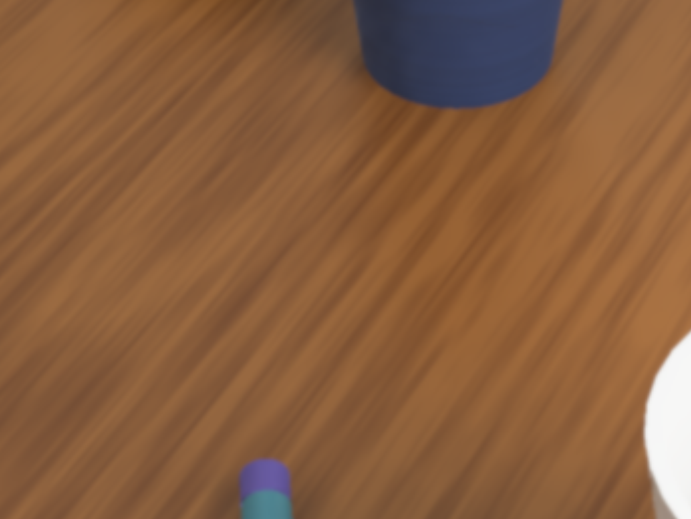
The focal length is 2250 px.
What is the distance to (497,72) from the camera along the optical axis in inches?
23.11

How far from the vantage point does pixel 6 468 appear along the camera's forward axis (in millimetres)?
499

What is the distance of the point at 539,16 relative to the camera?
1.908 ft

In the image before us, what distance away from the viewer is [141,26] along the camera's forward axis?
2.059ft
